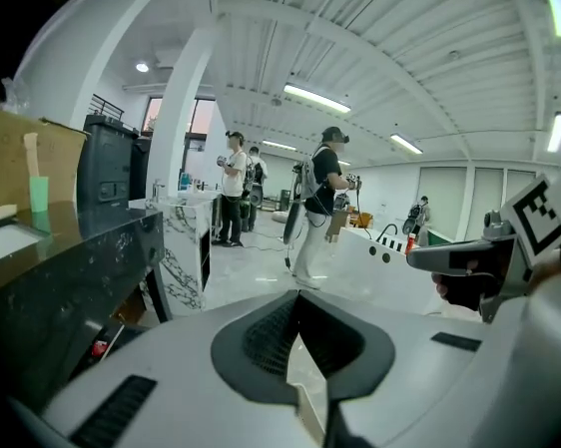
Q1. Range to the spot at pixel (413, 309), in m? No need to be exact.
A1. 1.0

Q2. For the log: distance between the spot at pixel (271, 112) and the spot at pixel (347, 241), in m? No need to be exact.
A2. 3.5

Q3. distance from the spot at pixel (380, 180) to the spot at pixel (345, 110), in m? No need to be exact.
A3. 3.7

